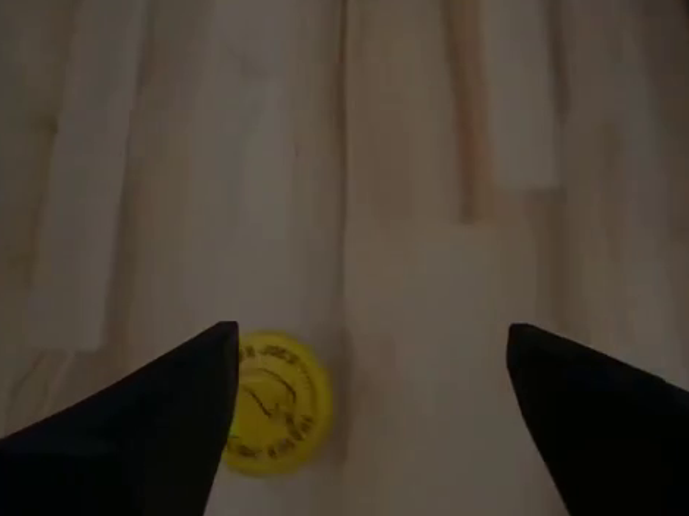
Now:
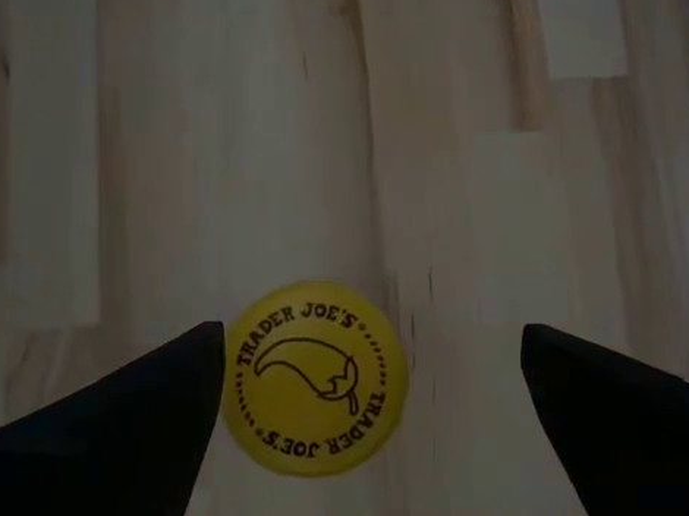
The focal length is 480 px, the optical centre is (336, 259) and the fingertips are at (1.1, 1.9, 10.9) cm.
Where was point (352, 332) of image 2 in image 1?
[295, 369]
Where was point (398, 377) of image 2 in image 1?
[326, 407]
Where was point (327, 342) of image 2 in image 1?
[276, 374]
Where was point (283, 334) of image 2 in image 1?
[245, 366]
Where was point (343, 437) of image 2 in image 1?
[280, 447]
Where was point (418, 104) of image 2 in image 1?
[385, 194]
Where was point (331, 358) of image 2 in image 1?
[277, 387]
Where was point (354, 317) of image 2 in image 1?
[297, 358]
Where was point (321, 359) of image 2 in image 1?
[270, 387]
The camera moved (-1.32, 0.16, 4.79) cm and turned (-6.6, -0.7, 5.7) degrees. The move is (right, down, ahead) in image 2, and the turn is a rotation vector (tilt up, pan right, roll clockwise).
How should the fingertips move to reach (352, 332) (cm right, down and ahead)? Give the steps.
Same point in image 1: (295, 369)
Lens distortion: small
With the camera's turn undone = (295, 369) rotated by (6.6, 0.7, -5.7) degrees = (310, 315)
Parallax in x = 310 − 352 = -42 px
Pixels from centre = 310 − 336 = -26 px
Depth = (focal length × move right − pixels from centre × move ahead) ÷ parallax = (480 × (-1.32) − (-26) × 4.79) ÷ (-42) = (-633.6 − (-124.54)) ÷ (-42) = -509.06 ÷ (-42) = 12.1 cm
Right of the camera = (x − centre x) × depth ÷ focal length = (352 − 336) × 12.1 ÷ 480 = 0.4 cm
Down from the camera = (y − centre y) × depth ÷ focal length = (332 − 259) × 12.1 ÷ 480 = 1.8 cm
Offset = (right, down, depth) − fingertips = (0.4, 1.8, 12.1) − (1.1, 1.9, 10.9) = (-0.7, -0.1, 1.2) cm
Is that point where the fingertips would close? maybe
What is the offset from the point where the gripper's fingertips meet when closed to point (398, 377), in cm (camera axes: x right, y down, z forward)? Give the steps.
Same point in image 1: (326, 407)
Lens distortion: small
With the camera's turn undone = (326, 407) rotated by (6.6, 0.7, -5.7) degrees = (344, 348)
Parallax in x = 344 − 398 = -54 px
Pixels from centre = 344 − 336 = 8 px
Depth = (focal length × move right − pixels from centre × move ahead) ÷ parallax = (480 × (-1.32) − 8 × 4.79) ÷ (-54) = (-633.6 − 38.32) ÷ (-54) = -671.92 ÷ (-54) = 12.4 cm
Right of the camera = (x − centre x) × depth ÷ focal length = (398 − 336) × 12.4 ÷ 480 = 1.6 cm
Down from the camera = (y − centre y) × depth ÷ focal length = (377 − 259) × 12.4 ÷ 480 = 3.0 cm
Offset = (right, down, depth) − fingertips = (1.6, 3.0, 12.4) − (1.1, 1.9, 10.9) = (0.5, 1.1, 1.5) cm
Is that point where the fingertips would close? maybe
